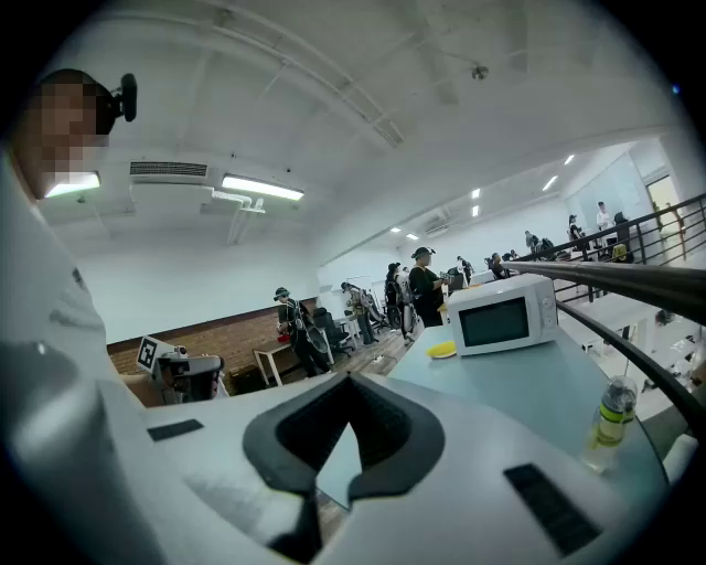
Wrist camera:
Prompt: Let me know the depth of the surface at column 345, row 232. No need to be exact. Use a full sentence.
Response: Measured from the camera, the surface at column 345, row 232 is 3.3 m away.

Prompt: Let me know the depth of the cob at column 444, row 349. No need to be exact. Use a full sentence.
Response: Measured from the camera, the cob at column 444, row 349 is 0.7 m away.

Prompt: Let me know the depth of the surface at column 374, row 199. No need to be exact. Use a full sentence.
Response: Measured from the camera, the surface at column 374, row 199 is 2.8 m away.

Prompt: Let me know the depth of the surface at column 366, row 167. No need to be exact. Use a full sentence.
Response: Measured from the camera, the surface at column 366, row 167 is 2.7 m away.

Prompt: Let me know the depth of the surface at column 487, row 225. No need to be exact. Use a full sentence.
Response: Measured from the camera, the surface at column 487, row 225 is 4.9 m away.

